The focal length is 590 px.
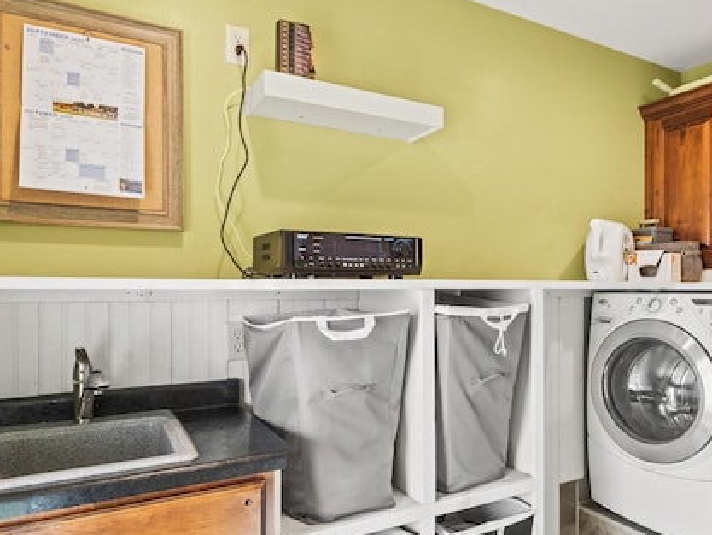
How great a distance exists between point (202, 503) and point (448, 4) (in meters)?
2.01

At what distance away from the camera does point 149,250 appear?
188cm

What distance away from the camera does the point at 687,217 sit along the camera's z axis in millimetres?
2676

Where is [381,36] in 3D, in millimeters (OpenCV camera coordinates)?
(104, -858, 2223)

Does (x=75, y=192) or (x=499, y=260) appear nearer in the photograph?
(x=75, y=192)

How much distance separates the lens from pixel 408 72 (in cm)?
227

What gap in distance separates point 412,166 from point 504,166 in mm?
467

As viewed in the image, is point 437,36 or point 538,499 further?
point 437,36

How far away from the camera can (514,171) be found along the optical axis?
2506 millimetres

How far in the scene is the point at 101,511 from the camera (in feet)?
4.00

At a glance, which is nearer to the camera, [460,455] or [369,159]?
[460,455]

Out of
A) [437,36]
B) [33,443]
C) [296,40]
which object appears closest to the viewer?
[33,443]

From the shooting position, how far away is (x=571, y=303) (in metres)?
2.53

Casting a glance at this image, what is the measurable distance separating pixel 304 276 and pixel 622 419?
5.04ft

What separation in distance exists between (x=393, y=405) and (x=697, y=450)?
121 centimetres

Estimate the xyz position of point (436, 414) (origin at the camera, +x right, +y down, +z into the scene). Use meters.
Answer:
(0.25, 0.45, 1.76)

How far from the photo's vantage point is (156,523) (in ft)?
4.13

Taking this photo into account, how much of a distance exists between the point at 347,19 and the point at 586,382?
1.77 metres

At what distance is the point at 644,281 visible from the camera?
7.92 ft

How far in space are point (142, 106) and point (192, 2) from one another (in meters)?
0.38

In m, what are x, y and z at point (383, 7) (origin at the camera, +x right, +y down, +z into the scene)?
(0.11, -0.97, 2.23)

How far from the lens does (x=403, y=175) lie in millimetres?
2259

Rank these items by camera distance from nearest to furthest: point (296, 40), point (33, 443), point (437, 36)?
point (33, 443), point (296, 40), point (437, 36)
